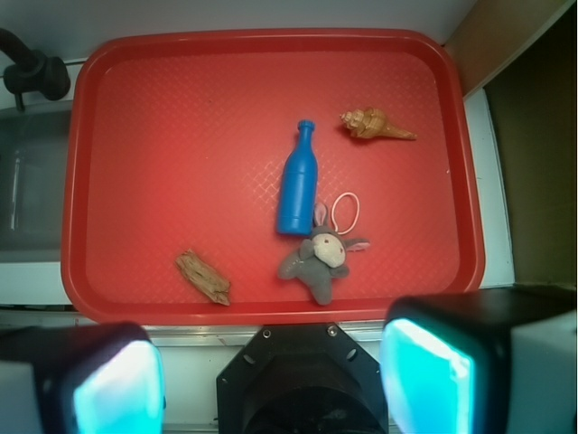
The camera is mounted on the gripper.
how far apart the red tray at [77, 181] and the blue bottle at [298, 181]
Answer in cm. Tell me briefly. Estimated: 21.3 centimetres.
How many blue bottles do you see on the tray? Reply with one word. One
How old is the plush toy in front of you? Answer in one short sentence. I can't tell its age from the photo.
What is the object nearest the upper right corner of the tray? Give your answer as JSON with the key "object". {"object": "seashell"}
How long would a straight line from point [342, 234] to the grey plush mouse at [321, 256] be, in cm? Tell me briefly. Around 4.5 centimetres.
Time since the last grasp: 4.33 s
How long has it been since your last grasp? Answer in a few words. 4.33 seconds
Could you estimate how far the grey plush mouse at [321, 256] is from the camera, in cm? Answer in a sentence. It's 25.2 centimetres away.
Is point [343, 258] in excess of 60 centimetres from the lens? nope
